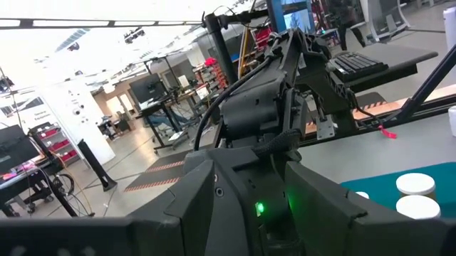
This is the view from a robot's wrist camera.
* **fingers to the white cap @ (x=417, y=206) forward along the approach axis:** 150 mm
* **sideways alignment to the white cap @ (x=417, y=206):** right by 233 mm
